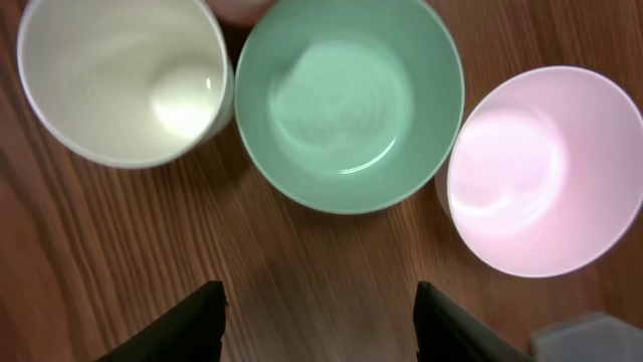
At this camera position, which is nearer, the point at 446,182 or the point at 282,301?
the point at 446,182

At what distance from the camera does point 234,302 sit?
0.229 m

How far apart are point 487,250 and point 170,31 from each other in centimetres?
23.0

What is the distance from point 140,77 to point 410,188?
171mm

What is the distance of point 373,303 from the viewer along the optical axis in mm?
237

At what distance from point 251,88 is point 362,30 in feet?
0.259

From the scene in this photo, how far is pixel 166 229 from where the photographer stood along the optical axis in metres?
0.219

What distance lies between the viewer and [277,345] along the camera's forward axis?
0.236 meters

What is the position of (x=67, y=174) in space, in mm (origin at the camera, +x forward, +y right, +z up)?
(209, -165, 5)

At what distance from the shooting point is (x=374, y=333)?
24.0cm

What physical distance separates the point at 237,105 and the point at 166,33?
0.220ft

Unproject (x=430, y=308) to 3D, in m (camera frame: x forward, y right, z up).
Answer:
(0.081, 0.027, -0.032)

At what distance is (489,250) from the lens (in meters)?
0.205

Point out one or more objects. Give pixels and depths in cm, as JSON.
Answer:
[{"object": "green bowl", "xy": [350, 101], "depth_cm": 21.3}]

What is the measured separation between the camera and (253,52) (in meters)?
0.172

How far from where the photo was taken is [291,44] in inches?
8.07

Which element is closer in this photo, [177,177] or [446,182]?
[446,182]

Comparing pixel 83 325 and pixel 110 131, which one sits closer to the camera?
pixel 110 131
